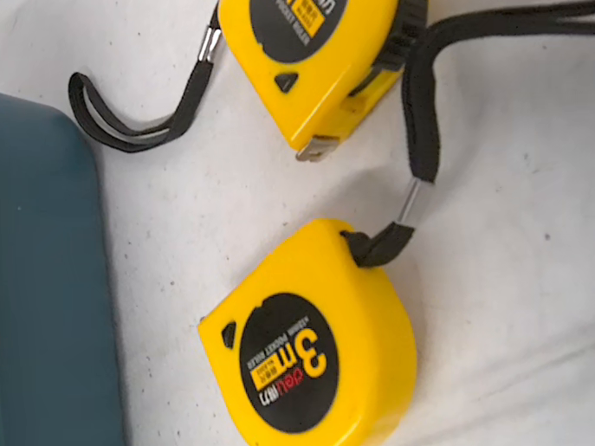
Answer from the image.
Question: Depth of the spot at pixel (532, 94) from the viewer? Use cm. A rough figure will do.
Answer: ~15 centimetres.

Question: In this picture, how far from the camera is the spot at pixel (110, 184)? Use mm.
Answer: ~249 millimetres.

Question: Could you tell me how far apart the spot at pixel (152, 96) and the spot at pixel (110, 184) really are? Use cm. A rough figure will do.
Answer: ~4 centimetres.

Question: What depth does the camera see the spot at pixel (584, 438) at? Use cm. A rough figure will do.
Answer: ~14 centimetres.

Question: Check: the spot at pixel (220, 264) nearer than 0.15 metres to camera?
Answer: No.

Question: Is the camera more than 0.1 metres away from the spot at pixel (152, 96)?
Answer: Yes.

